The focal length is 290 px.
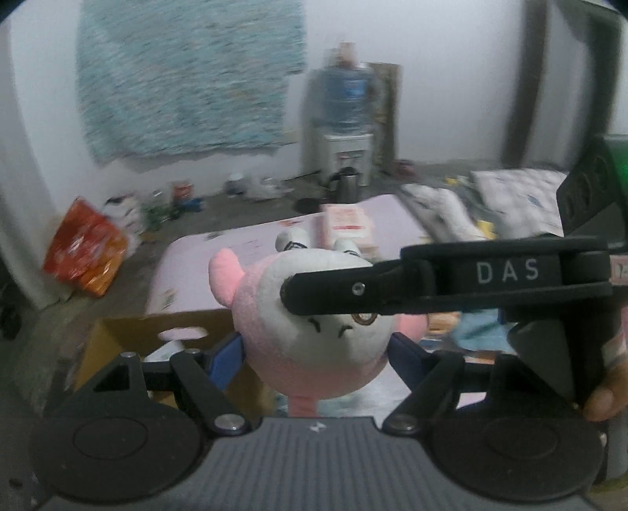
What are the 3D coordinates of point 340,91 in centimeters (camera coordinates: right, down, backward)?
(13.4, -102.6, -145.5)

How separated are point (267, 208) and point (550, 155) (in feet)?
8.699

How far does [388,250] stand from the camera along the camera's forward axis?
64.3cm

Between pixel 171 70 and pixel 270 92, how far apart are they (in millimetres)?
643

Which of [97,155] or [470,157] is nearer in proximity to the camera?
[97,155]

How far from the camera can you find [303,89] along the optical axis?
1.584 metres

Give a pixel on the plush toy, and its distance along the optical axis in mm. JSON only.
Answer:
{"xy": [310, 346], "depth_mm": 121}

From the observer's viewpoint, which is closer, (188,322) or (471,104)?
(188,322)

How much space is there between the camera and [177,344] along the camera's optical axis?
0.406m

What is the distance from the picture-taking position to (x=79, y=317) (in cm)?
112.8

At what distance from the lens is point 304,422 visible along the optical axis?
0.062 m

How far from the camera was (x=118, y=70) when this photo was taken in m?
1.156

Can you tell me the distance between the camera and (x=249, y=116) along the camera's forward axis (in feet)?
5.339

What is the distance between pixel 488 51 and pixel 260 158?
6.412 ft

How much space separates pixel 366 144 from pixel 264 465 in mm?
1812

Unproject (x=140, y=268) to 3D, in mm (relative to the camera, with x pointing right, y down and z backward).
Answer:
(-938, -18, -1375)

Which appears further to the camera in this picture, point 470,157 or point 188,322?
point 470,157

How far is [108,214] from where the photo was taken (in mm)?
1458
